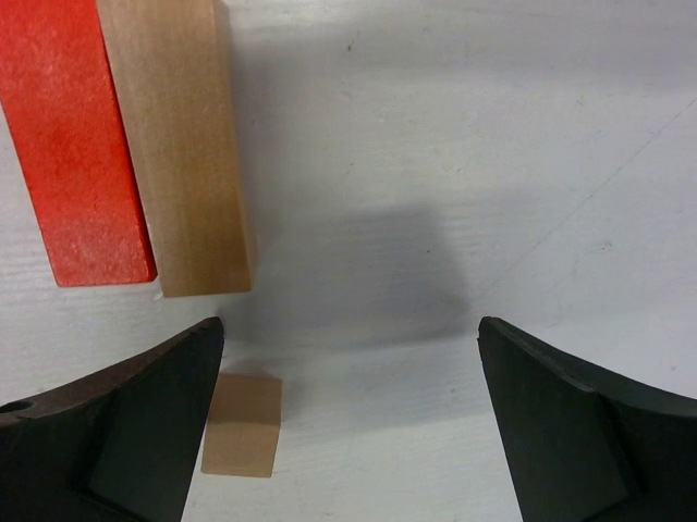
1. What direction, left or right, puts the gripper in line with the red block seen at (57,87)?
Left
2. Tell me the sideways distance I'd have to cover to line up with the plain brown bar seen at (168,46).
Left: 0.041 meters
3. Along the gripper's pointing direction, would the red block seen at (57,87) lie beyond a 0.02 meters advance?
No
